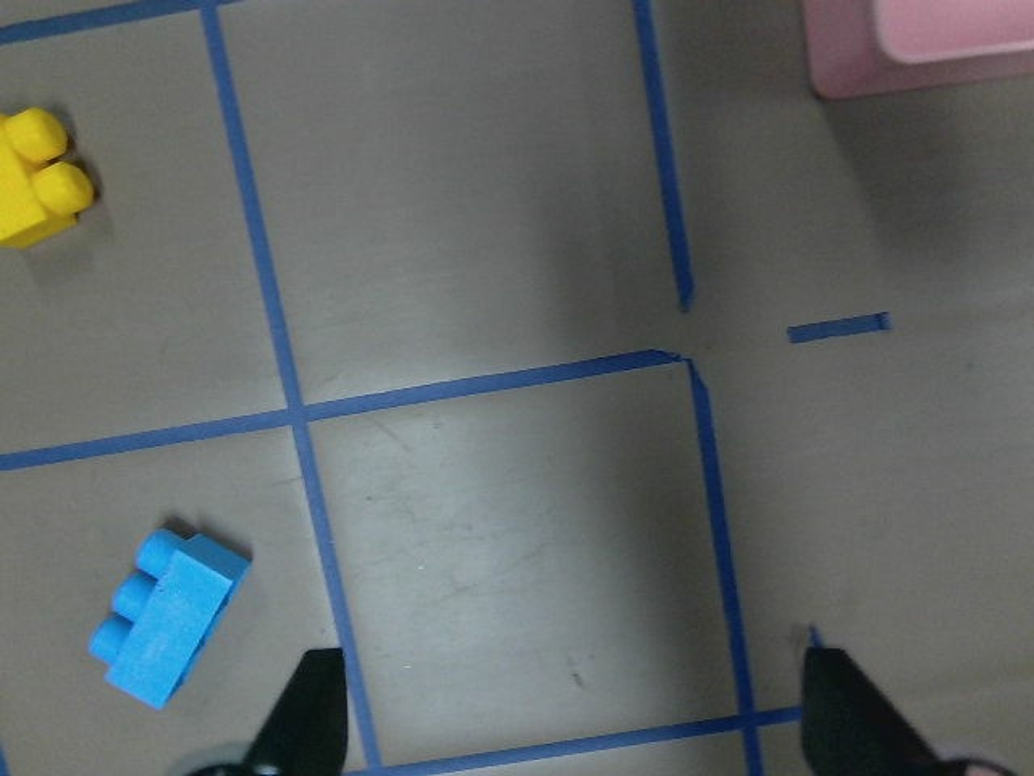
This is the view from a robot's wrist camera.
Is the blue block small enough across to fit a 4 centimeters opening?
No
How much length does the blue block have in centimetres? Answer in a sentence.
The longest visible dimension of the blue block is 9.9 centimeters.
